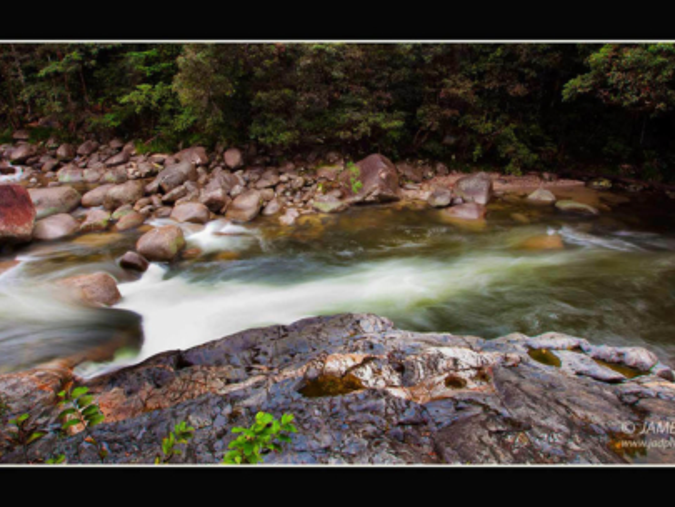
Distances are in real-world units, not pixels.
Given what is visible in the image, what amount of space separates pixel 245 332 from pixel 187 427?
71.5 inches

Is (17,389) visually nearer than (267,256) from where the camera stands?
Yes

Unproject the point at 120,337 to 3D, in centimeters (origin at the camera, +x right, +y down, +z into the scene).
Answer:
(-277, 107, 528)

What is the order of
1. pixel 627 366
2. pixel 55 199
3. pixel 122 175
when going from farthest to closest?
pixel 122 175 > pixel 55 199 > pixel 627 366

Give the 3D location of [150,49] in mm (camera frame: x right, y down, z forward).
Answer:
(-6828, -7465, 15111)

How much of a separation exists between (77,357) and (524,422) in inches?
182

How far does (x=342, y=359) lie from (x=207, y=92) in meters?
10.7

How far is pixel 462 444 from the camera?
9.10 feet

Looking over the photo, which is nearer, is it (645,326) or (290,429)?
(290,429)

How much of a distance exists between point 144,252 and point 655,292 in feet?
29.6

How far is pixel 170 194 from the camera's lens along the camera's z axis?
11719mm

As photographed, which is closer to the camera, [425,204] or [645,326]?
[645,326]

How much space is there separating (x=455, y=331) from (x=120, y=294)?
5.32m

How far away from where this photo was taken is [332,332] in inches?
185

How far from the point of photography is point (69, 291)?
6.26 metres

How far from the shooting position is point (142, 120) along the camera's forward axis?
16.6 meters

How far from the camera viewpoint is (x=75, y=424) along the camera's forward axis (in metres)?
3.17

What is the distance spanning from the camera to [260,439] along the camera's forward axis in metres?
2.53

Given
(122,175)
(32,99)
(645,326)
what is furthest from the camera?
(32,99)

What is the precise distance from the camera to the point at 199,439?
2953 millimetres

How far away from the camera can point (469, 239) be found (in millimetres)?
9856

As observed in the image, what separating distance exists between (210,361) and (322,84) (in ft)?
33.3

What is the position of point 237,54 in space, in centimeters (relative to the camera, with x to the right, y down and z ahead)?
(-284, -564, 1172)
